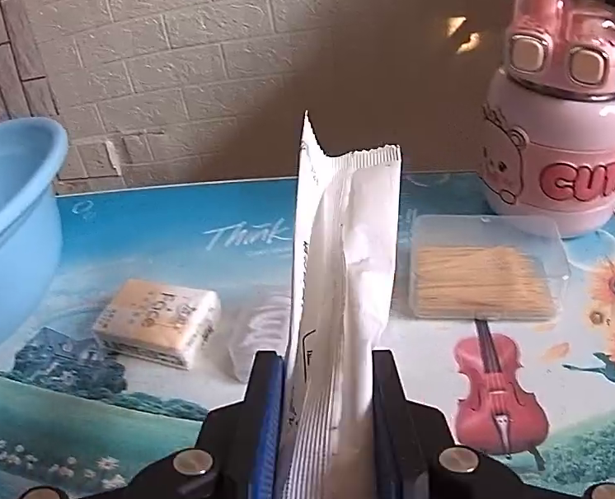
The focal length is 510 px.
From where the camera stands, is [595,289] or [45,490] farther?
[595,289]

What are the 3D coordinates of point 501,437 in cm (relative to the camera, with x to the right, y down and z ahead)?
(9.0, 8.9, 21.1)

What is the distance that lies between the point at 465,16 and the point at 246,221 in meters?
0.61

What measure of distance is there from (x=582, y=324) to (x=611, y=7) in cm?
19.7

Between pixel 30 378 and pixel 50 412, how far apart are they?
3.5 centimetres

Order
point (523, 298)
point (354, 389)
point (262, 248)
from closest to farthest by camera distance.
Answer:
point (354, 389), point (523, 298), point (262, 248)

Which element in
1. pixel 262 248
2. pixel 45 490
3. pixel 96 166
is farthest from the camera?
pixel 96 166

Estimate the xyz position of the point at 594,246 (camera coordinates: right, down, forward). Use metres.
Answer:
(0.195, -0.001, 0.303)

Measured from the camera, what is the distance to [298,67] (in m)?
0.86

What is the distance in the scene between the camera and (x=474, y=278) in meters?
0.28

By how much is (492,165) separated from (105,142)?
0.91 metres

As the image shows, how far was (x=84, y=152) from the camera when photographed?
1030mm

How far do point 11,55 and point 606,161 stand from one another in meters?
1.08

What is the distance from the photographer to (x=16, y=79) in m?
0.92

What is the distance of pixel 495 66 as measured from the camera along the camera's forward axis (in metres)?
0.81

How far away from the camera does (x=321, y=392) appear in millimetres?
107

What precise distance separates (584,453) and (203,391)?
194mm

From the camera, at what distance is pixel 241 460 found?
0.08 metres

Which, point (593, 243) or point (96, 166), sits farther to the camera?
point (96, 166)

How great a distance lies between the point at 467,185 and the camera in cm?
37.7

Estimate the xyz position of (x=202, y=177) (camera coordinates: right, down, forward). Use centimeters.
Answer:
(-22.1, -15.0, 103.7)

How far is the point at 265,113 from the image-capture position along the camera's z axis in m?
0.92
